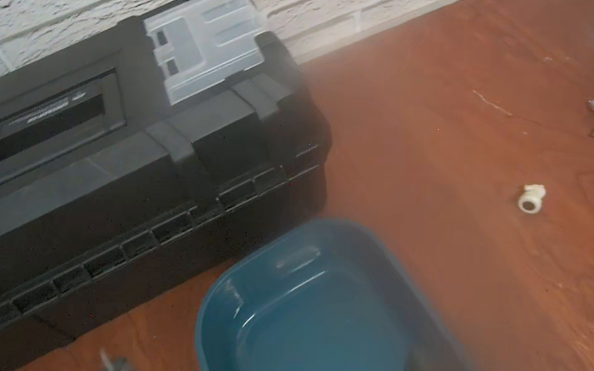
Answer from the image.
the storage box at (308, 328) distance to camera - 38 cm.
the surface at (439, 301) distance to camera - 38 cm.
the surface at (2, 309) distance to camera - 33 cm.
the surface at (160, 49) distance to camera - 35 cm.
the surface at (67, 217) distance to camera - 30 cm.
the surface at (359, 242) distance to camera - 38 cm.
